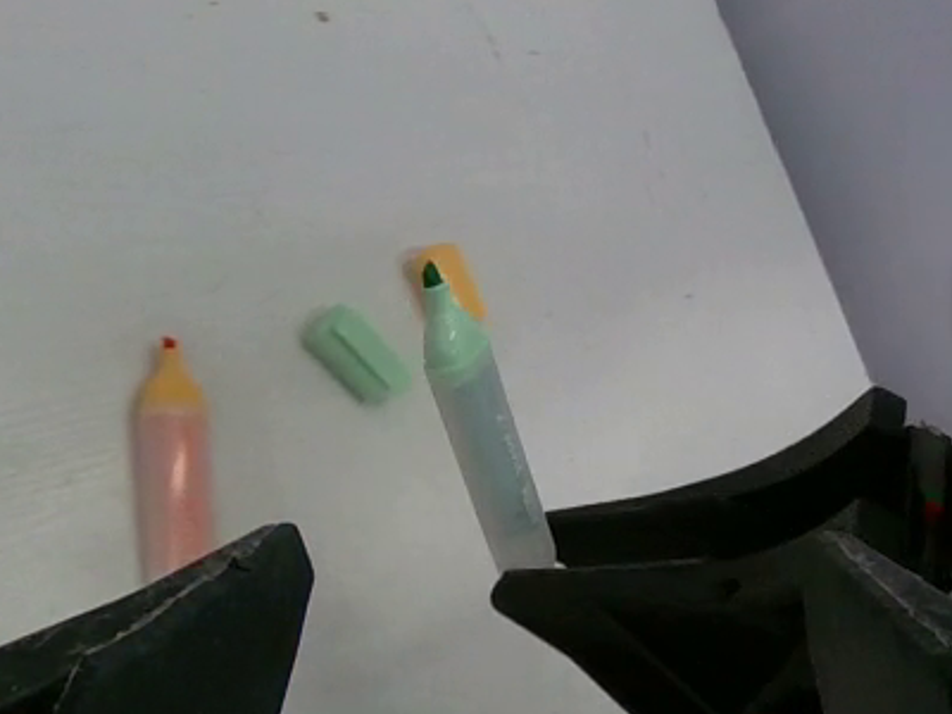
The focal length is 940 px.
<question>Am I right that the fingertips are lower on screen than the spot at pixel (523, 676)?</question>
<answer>No.</answer>
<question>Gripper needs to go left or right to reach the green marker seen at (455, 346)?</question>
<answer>Left.</answer>
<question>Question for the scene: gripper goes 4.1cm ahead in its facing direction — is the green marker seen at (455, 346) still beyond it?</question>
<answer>Yes.</answer>
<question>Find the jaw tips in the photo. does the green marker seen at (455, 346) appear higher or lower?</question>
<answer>Higher.</answer>
